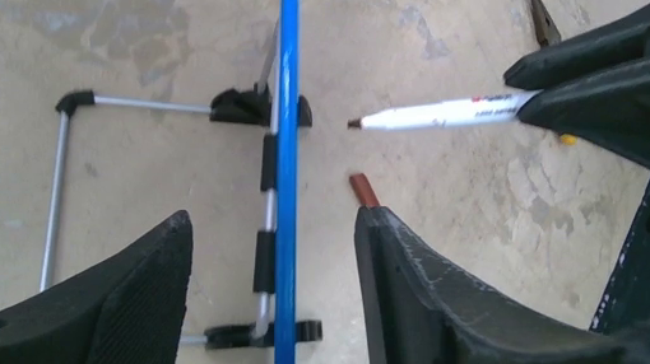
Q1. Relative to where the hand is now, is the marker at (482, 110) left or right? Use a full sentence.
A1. Relative to the gripper, the marker at (482, 110) is on the right.

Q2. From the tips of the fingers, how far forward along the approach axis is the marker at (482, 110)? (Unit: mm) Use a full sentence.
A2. The forward distance from the fingertips along the approach axis to the marker at (482, 110) is 47 millimetres.

